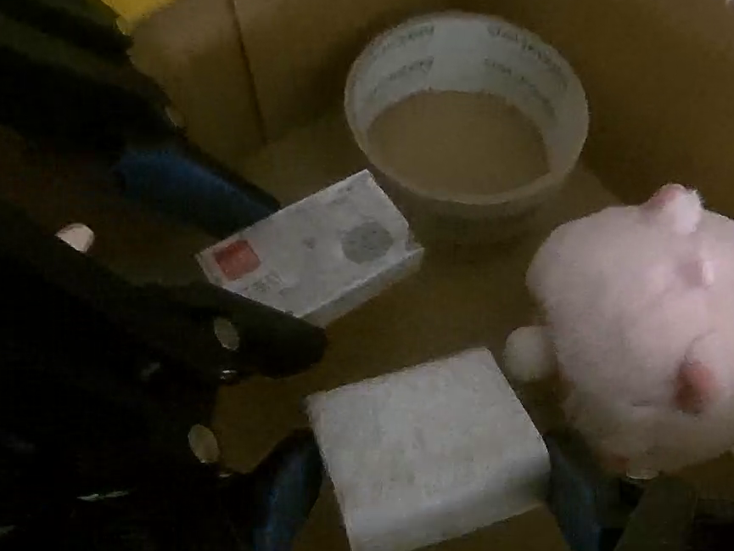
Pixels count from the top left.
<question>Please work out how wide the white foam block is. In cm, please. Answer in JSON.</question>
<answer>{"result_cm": 4.5}</answer>
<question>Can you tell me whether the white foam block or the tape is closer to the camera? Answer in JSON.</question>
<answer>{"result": "white foam block"}</answer>
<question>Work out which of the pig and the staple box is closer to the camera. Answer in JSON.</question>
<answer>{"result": "pig"}</answer>
